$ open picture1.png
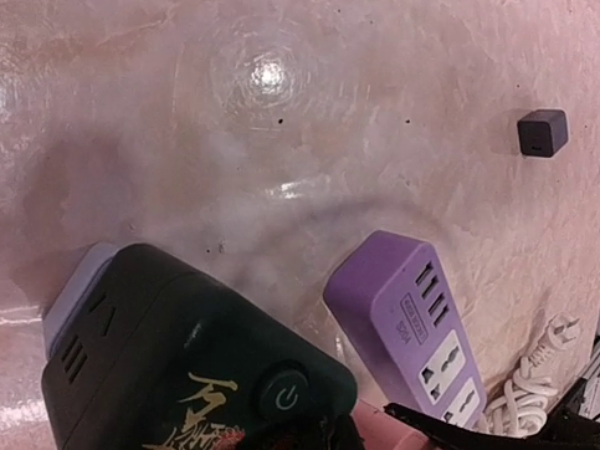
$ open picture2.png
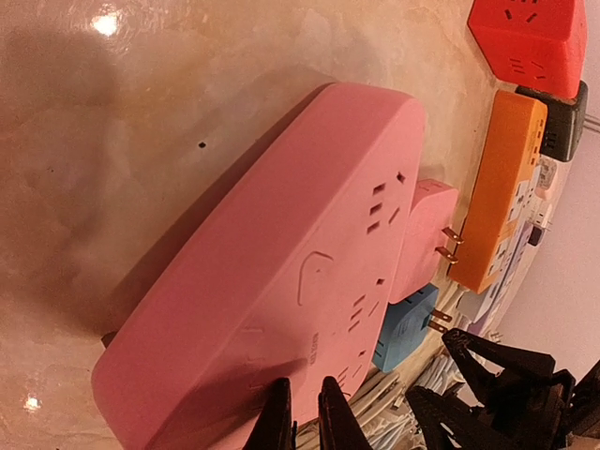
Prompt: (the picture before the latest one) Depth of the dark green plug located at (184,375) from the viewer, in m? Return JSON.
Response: {"value_m": 0.072}

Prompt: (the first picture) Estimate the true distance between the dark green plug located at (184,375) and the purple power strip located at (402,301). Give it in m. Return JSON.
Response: {"value_m": 0.121}

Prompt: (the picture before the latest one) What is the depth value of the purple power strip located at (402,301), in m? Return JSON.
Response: {"value_m": 0.176}

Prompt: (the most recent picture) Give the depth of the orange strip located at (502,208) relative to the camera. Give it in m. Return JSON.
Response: {"value_m": 0.208}

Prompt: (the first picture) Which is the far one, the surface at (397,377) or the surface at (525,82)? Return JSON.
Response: {"value": "surface at (525,82)"}

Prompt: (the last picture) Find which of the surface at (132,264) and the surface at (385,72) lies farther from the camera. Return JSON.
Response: {"value": "surface at (385,72)"}

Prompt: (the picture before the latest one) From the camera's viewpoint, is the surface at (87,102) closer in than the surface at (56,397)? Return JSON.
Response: {"value": false}

